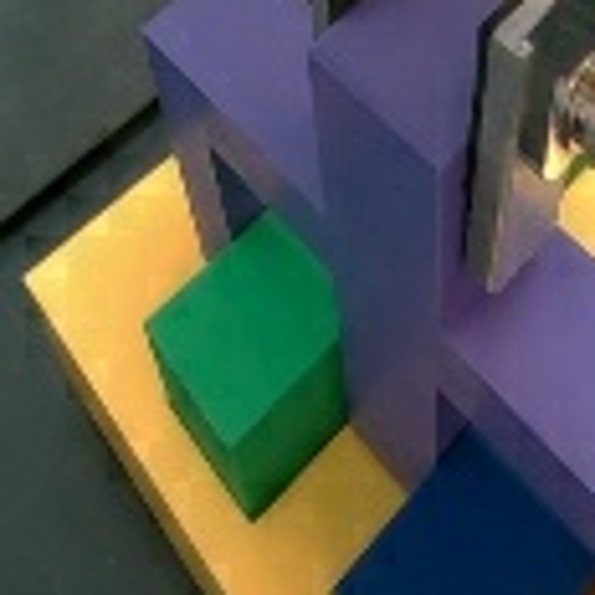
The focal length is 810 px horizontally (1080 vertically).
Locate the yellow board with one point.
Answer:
(151, 356)

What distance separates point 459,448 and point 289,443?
4.6 cm

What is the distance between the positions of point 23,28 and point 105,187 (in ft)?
0.184

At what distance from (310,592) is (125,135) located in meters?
0.210

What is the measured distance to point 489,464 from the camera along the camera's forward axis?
17.7 cm

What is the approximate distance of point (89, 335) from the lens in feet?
0.799

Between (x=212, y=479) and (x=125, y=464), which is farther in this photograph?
(x=125, y=464)

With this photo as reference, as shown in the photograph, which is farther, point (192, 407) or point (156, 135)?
point (156, 135)

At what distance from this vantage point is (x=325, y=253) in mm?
173

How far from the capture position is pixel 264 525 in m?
0.209

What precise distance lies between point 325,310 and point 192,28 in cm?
6.0

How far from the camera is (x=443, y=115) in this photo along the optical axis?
126 millimetres

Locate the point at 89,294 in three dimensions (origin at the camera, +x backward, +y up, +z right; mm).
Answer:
(-250, 0, -62)

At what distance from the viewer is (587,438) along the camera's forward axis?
13.5 cm

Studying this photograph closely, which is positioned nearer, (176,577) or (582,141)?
(582,141)

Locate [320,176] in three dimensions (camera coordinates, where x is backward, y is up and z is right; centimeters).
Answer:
(-16.8, 1.9, 0.5)

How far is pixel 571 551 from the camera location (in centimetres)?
16.5

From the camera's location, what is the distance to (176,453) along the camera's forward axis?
0.725 feet
